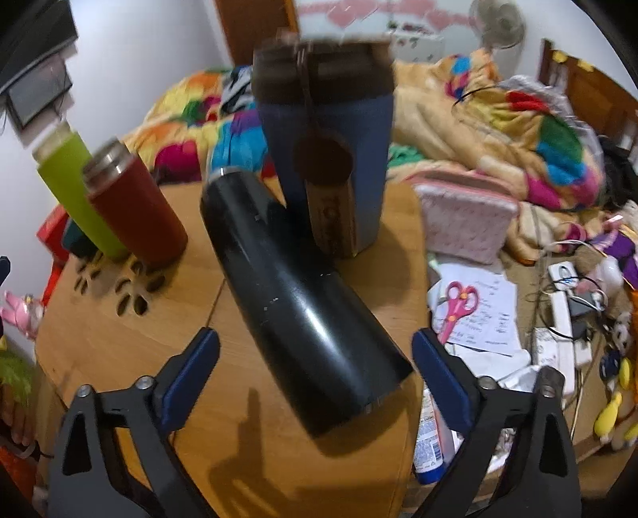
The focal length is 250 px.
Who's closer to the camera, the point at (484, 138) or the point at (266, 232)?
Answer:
The point at (266, 232).
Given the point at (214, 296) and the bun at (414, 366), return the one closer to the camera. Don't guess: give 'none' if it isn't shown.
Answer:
none
